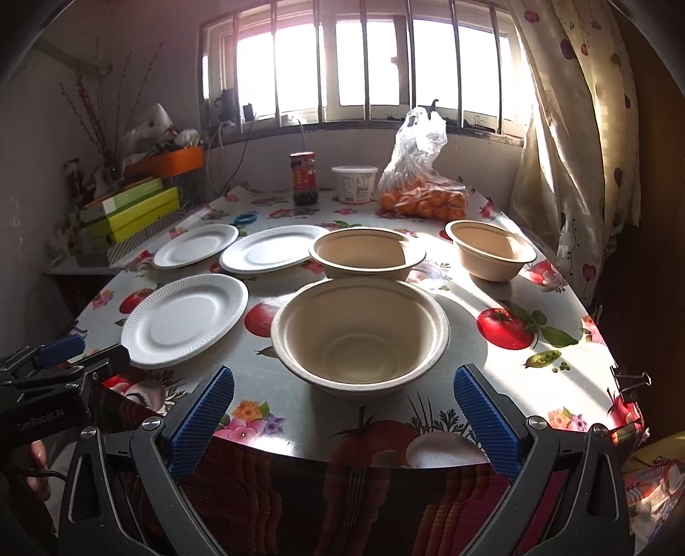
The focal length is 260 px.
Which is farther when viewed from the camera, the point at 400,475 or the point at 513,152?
the point at 513,152

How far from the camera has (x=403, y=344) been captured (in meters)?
0.220

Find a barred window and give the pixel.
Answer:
(368, 69)

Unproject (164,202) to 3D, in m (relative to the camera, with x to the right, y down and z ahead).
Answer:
(-0.512, -0.256, 0.603)

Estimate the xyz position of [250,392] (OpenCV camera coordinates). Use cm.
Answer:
(-7.3, 8.2, 19.1)

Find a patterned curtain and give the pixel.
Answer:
[574,141]

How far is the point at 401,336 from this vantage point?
22.4cm

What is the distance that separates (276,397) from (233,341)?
0.276 feet

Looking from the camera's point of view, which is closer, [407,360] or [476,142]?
[407,360]

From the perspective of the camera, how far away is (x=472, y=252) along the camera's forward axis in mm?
278

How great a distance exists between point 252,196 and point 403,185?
0.490 metres

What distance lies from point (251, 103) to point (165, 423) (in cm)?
94.2

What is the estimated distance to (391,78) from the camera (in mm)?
643

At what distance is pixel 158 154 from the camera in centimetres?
60.5

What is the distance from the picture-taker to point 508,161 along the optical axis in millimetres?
625

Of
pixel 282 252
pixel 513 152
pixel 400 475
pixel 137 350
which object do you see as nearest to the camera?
pixel 400 475

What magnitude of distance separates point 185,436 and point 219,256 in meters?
0.396

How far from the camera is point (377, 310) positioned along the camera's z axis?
0.784 ft

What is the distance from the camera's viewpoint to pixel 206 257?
0.379 m

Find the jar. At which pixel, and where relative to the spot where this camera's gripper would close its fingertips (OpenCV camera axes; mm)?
[304,178], offset (-94, -315, 476)
